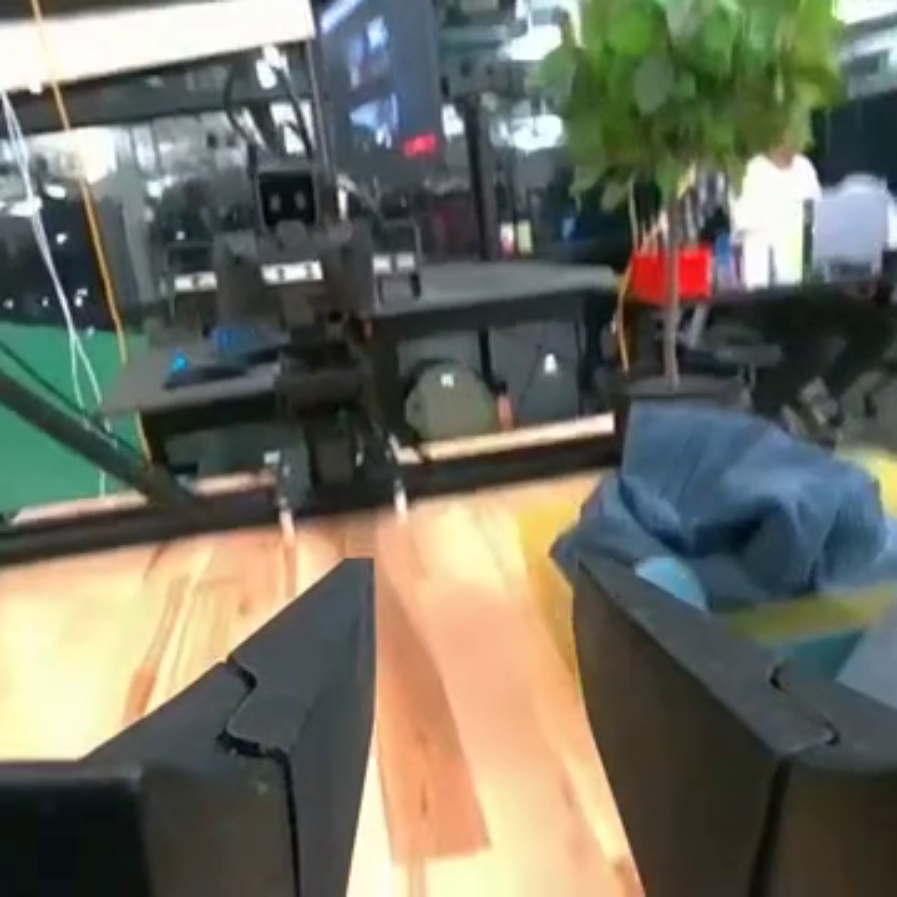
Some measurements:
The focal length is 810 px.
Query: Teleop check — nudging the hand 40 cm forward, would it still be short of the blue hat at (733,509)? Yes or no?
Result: No
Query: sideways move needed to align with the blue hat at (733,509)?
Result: 13.7 cm right
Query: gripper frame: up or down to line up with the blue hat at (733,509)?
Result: Down
